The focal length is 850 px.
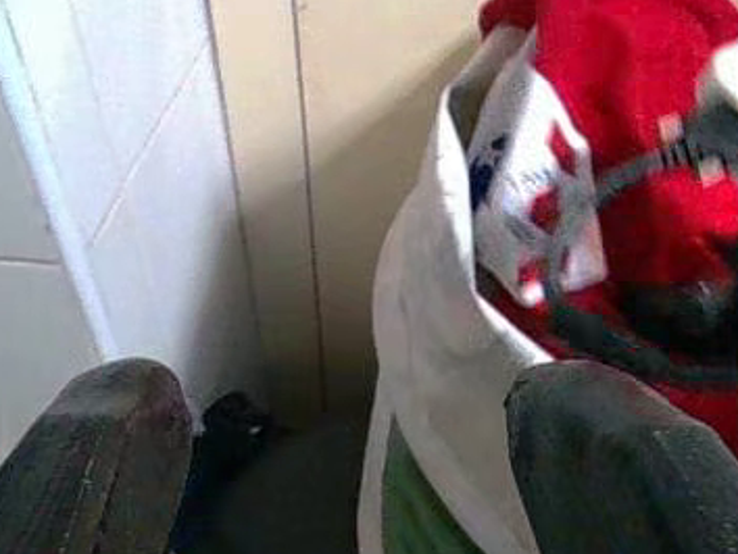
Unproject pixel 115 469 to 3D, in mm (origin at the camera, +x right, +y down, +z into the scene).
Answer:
(-22, 17, 71)

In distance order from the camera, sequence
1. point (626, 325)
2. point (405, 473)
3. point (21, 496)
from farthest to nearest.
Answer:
point (405, 473) > point (626, 325) > point (21, 496)

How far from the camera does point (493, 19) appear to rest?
39.6 centimetres

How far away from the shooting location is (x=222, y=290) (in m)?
0.648

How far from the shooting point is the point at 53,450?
7.1cm

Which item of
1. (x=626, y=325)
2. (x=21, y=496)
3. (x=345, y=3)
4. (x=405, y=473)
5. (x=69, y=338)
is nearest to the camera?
(x=21, y=496)

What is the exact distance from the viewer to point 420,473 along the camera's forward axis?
0.366m

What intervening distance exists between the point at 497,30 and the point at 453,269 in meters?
0.142

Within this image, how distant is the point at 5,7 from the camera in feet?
1.094

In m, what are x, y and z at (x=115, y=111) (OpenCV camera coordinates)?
(-0.135, -0.088, 0.442)

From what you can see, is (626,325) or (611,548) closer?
(611,548)

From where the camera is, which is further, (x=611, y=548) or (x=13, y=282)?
(x=13, y=282)

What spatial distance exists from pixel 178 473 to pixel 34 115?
1.005 ft

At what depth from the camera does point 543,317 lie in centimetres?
32.2

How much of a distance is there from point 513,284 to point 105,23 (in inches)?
9.80

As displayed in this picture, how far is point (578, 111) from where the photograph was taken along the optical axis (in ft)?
1.100

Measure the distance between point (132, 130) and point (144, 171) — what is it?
0.097ft

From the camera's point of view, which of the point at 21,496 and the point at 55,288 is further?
the point at 55,288

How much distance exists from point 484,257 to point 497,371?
58mm

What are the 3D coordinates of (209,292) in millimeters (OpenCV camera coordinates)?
(-118, 14, 618)

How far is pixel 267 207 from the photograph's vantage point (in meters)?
0.661

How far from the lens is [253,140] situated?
2.032 ft

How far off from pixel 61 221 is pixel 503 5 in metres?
0.228
